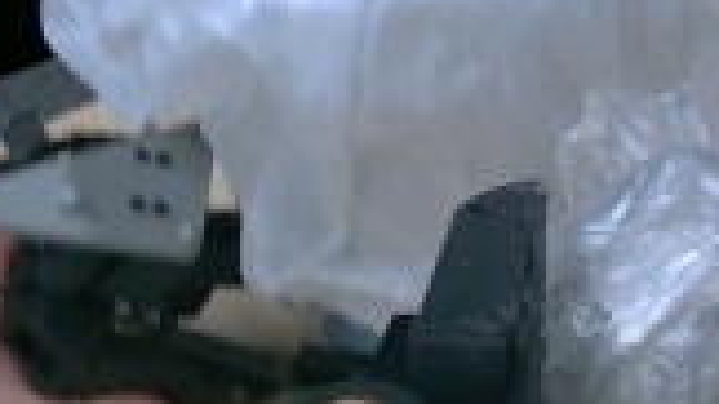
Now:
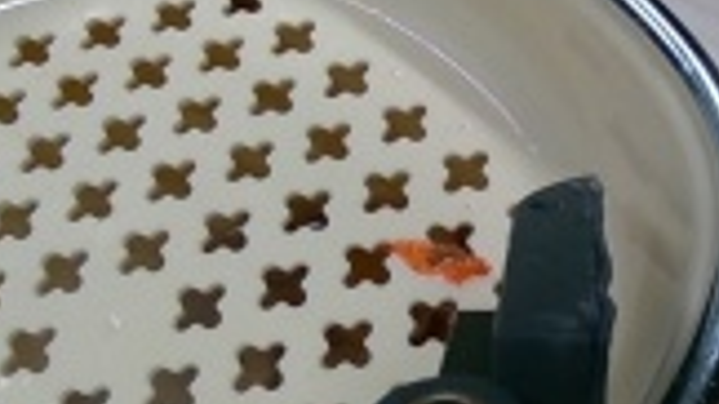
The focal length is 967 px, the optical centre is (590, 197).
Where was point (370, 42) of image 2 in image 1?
out of view
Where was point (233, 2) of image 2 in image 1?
out of view
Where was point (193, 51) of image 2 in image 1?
out of view
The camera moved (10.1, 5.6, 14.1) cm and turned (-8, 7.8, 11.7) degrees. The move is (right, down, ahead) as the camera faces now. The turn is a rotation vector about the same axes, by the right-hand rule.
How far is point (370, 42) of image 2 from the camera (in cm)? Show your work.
In image 1: out of view, so can't triangulate
Estimated depth ≈ 16.4 cm
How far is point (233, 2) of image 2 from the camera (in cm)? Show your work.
In image 1: out of view, so can't triangulate
Estimated depth ≈ 16.7 cm
